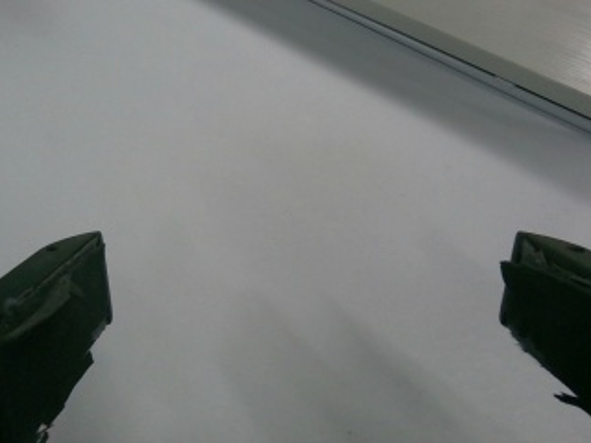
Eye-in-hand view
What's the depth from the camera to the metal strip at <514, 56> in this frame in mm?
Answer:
202 mm.
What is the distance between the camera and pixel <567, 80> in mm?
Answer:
194 mm.
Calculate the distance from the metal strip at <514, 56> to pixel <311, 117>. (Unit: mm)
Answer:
104 mm.
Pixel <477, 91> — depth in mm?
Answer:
209 mm.
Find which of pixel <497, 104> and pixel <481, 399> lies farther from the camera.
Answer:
Pixel <497, 104>.
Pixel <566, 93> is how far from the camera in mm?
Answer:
192 mm.
